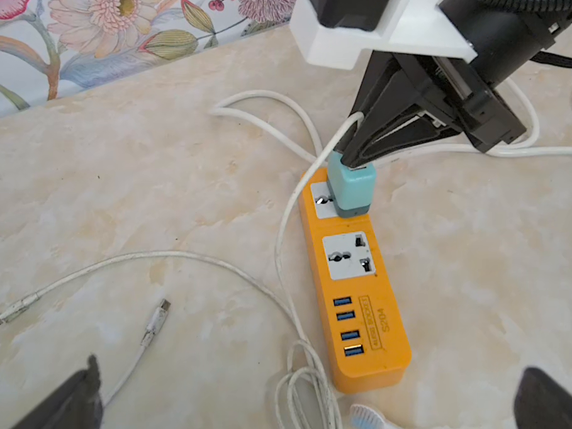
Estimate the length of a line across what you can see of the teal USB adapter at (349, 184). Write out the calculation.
Real size ≈ 3.6 cm
Endpoints: (327, 184), (374, 185)
Apparent size = sqrt((374 - 327)^2 + (185 - 184)^2) = 47 px
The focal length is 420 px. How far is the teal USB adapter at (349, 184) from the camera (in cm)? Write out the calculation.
Distance from the camera = focal length * real size / apparent size = 420 * 3.6 / 47 = 32.2 cm
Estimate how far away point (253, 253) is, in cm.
35.4
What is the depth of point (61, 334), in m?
0.319
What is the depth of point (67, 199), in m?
0.398
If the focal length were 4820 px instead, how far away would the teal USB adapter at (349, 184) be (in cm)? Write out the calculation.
Distance from the camera = focal length * real size / apparent size = 4820 * 3.6 / 47 = 369.2 cm
